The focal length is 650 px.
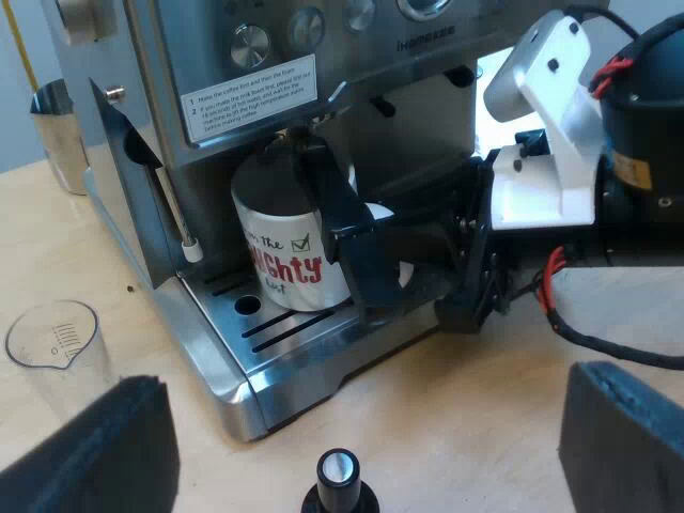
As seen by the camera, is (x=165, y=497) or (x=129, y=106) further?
(x=129, y=106)

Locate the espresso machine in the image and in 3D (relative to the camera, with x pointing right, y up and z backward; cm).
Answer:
(267, 96), at (-3.9, 8.3, -30.8)

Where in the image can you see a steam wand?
(176, 219)

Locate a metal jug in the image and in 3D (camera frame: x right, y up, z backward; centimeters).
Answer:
(55,134), at (-27.1, 12.7, -59.9)

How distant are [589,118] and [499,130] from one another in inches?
16.17

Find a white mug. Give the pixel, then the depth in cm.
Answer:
[280, 242], 41.8 cm

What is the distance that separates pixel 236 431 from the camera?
0.44 metres

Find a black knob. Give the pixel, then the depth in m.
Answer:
(338,475), 0.366 m

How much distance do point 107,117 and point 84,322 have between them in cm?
12.7

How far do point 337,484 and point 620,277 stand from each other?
0.34 metres

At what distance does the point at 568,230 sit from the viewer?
1.113ft

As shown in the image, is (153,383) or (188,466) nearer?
(153,383)

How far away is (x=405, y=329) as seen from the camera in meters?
0.48

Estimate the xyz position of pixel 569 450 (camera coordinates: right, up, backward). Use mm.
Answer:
(40, -32, -119)

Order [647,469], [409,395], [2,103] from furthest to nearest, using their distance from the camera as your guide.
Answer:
[2,103], [409,395], [647,469]

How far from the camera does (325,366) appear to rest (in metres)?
0.45

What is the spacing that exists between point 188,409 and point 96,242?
0.21 meters

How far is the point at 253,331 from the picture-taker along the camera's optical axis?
458 mm

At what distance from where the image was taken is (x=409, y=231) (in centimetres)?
37.5

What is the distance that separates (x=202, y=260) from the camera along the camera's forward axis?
48.7 cm

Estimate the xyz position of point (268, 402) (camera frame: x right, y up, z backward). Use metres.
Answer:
(-0.054, -0.086, -0.432)

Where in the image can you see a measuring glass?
(52, 341)

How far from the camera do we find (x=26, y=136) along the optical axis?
111.3 cm
